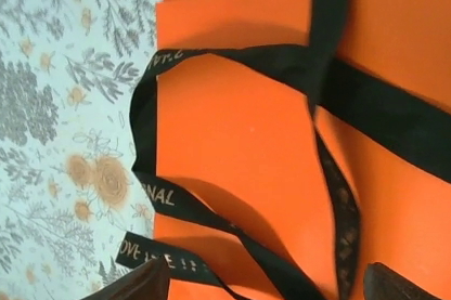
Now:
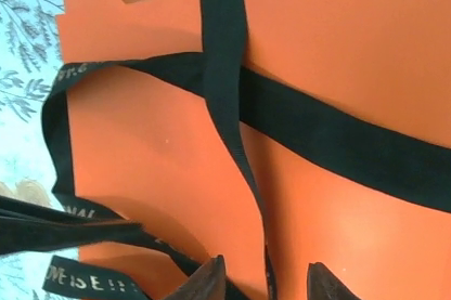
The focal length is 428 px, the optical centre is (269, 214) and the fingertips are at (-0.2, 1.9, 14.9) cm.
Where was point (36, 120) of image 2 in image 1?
[122, 102]
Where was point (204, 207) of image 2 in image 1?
[281, 196]
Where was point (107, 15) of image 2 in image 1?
[207, 5]
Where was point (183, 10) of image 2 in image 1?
[283, 4]
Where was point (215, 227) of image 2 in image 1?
[290, 217]
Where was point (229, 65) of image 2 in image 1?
[328, 60]
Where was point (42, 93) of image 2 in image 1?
[131, 76]
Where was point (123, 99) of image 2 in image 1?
[213, 86]
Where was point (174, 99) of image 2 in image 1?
[265, 89]
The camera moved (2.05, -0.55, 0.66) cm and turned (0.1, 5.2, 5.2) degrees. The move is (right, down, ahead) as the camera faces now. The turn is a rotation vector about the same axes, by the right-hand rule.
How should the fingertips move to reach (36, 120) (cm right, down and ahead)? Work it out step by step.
Same point in image 1: (122, 102)
Lens distortion: small
Corrected for the turn = (122, 102) rotated by (-0.1, -5.2, -5.2) degrees = (67, 115)
Parallax in x = 67 - 36 = 31 px
Pixels from centre = 67 - 269 = -202 px
Depth = (focal length * move right - pixels from centre * move ahead) / parallax = (428 * 2.05 - (-202) * 0.66) / 31 = (877.4 - (-133.32)) / 31 = 1010.72 / 31 = 32.6 cm
Right of the camera ~ -18.0 cm
Down from the camera ~ -7.3 cm
From the fingertips = (right, down, depth) - fingertips = (-18.0, -7.3, 32.6) - (-0.2, 1.9, 14.9) = (-17.8, -9.2, 17.7) cm
Would the fingertips close on that exact spot? no
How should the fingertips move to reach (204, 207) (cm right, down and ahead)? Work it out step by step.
Same point in image 1: (281, 196)
Lens distortion: small
Corrected for the turn = (281, 196) rotated by (-0.1, -5.2, -5.2) degrees = (241, 197)
Parallax in x = 241 - 204 = 37 px
Pixels from centre = 241 - 269 = -28 px
Depth = (focal length * move right - pixels from centre * move ahead) / parallax = (428 * 2.05 - (-28) * 0.66) / 37 = (877.4 - (-18.48)) / 37 = 895.88 / 37 = 24.2 cm
Right of the camera = (x - centre x) * depth / focal length = (204 - 269) * 24.2 / 428 = -3.7 cm
Down from the camera = (y - centre y) * depth / focal length = (207 - 214) * 24.2 / 428 = -0.4 cm
From the fingertips = (right, down, depth) - fingertips = (-3.7, -0.4, 24.2) - (-0.2, 1.9, 14.9) = (-3.5, -2.3, 9.3) cm
Would the fingertips close on that exact spot? no
